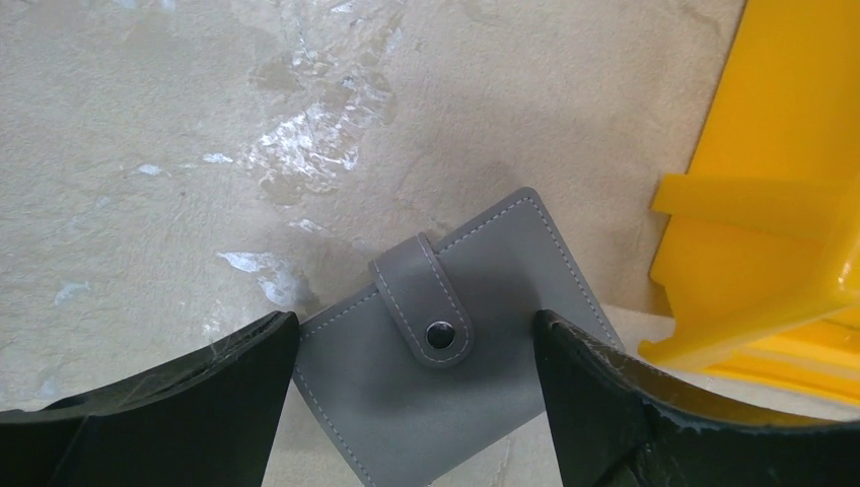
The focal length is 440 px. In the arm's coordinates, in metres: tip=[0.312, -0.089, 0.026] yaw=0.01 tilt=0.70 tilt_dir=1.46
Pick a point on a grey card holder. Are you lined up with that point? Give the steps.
Grey card holder: pixel (416, 375)
Spot straight below the gripper: (413, 319)
Gap right in the image ≈ 0.001 m
Gap up in the image ≈ -0.023 m
Image right, in the arm's axes = (cos(yaw), sin(yaw)) = (cos(0.01), sin(0.01)) = (1.000, 0.010)
Image up, in the arm's axes = (-sin(yaw), cos(yaw)) = (-0.010, 1.000)
Move = gap right × image right + gap up × image up = 0.001 × (1.000, 0.010) + (-0.023) × (-0.010, 1.000) = (0.001, -0.023) m
New position = tip + move = (0.312, -0.089) + (0.001, -0.023) = (0.313, -0.112) m
Length of the move = √(0.001² + (-0.023)²) = 0.023 m
Lined up (within 0.02 m)? 0.023 ≥ 0.02, so no
